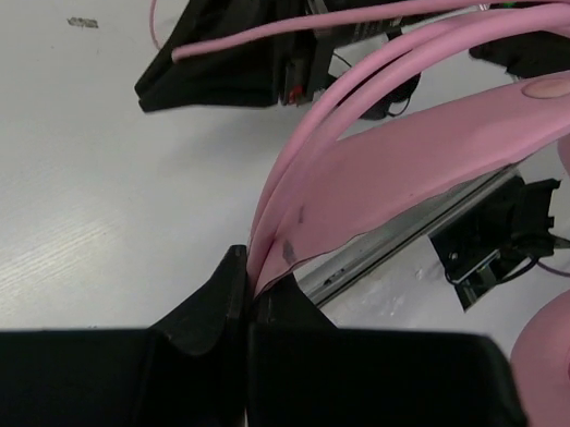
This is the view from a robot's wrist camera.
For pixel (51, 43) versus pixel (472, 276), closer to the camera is pixel (51, 43).
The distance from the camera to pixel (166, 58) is 23.3 centimeters.
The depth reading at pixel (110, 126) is 47.1 centimeters.
